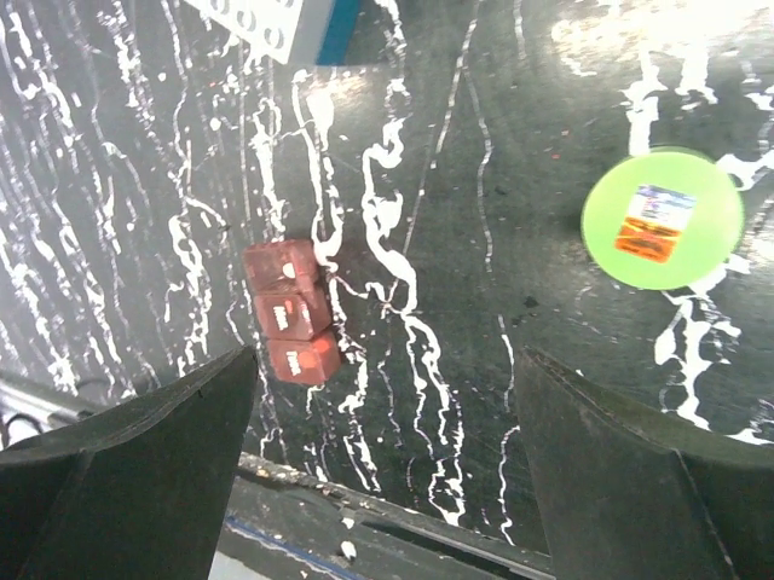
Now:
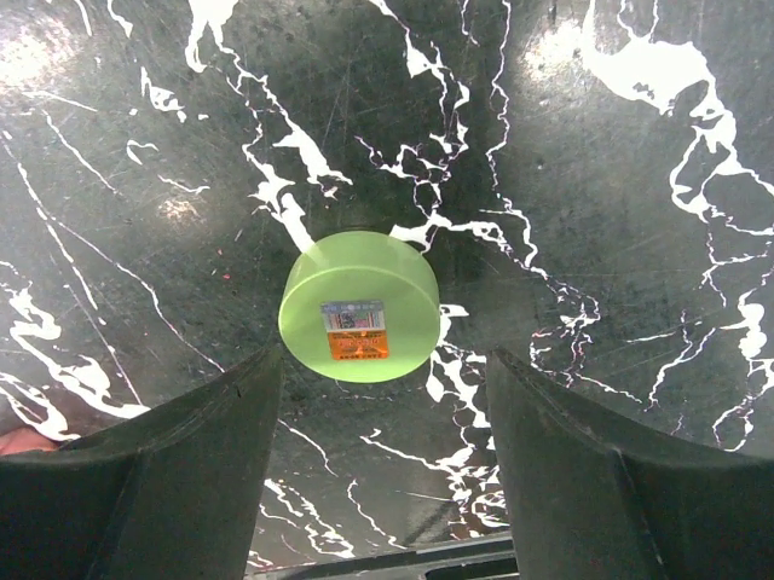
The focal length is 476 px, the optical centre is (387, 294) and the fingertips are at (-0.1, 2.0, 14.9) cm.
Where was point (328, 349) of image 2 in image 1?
[616, 234]
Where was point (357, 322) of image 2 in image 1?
[659, 214]
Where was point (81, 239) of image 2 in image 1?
[471, 90]
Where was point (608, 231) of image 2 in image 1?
out of view
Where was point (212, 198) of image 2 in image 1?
[589, 84]
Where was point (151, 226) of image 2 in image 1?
[528, 95]
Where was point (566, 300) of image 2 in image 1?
out of view
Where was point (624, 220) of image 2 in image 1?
out of view
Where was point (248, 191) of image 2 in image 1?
[621, 86]
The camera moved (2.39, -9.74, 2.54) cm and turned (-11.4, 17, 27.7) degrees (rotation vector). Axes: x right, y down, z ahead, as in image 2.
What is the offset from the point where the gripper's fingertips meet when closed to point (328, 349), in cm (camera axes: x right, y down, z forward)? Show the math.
Match in image 1: (616, 234)
Lens distortion: small
Corrected for the turn = (616, 234) rotated by (11.4, -17, -27.7) degrees = (399, 79)
Shift in y = 79 − 349 = -270 px
Pixels from centre = 79 − 294 = -215 px
Depth = (focal length × move down − pixels from centre × move ahead) ÷ shift = (476 × (-9.74) − (-215) × 2.54) ÷ (-270) = (-4636.24 − (-546.1)) ÷ (-270) = -4090.14 ÷ (-270) = 15.1 cm
Right of the camera = (x − centre x) × depth ÷ focal length = (328 − 387) × 15.1 ÷ 476 = -1.9 cm
Down from the camera = (y − centre y) × depth ÷ focal length = (349 − 294) × 15.1 ÷ 476 = 1.7 cm
From the fingertips = (right, down, depth) − fingertips = (-1.9, 1.7, 15.1) − (-0.1, 2.0, 14.9) = (-1.8, -0.3, 0.2) cm
Between the fingers? yes
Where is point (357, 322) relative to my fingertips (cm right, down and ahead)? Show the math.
Match in image 1: (659, 214)
Lens distortion: small
Corrected for the turn = (659, 214) rotated by (11.4, -17, -27.7) degrees = (426, 44)
Shift in y = 44 − 322 = -278 px
Pixels from centre = 44 − 294 = -250 px
Depth = (focal length × move down − pixels from centre × move ahead) ÷ shift = (476 × (-9.74) − (-250) × 2.54) ÷ (-278) = (-4636.24 − (-635)) ÷ (-278) = -4001.24 ÷ (-278) = 14.4 cm
Right of the camera = (x − centre x) × depth ÷ focal length = (357 − 387) × 14.4 ÷ 476 = -0.9 cm
Down from the camera = (y − centre y) × depth ÷ focal length = (322 − 294) × 14.4 ÷ 476 = 0.8 cm
From the fingertips = (right, down, depth) − fingertips = (-0.9, 0.8, 14.4) − (-0.1, 2.0, 14.9) = (-0.8, -1.2, -0.5) cm
Between the fingers? maybe
